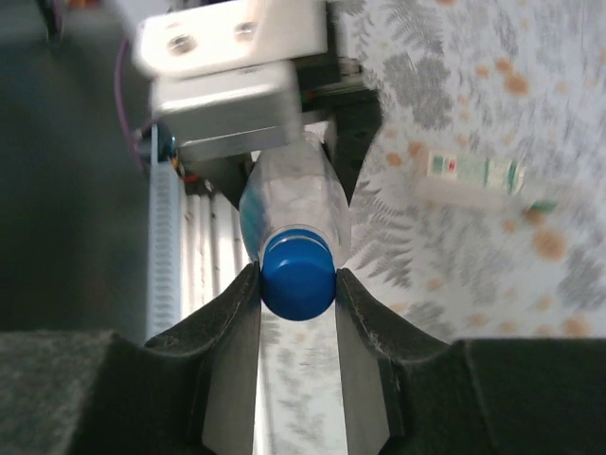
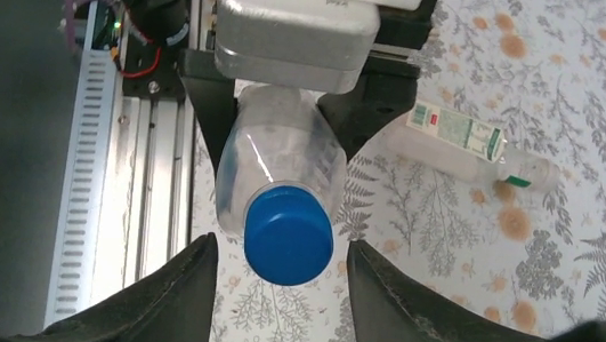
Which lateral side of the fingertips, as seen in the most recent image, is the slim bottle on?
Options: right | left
right
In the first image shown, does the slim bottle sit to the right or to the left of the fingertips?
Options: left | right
right
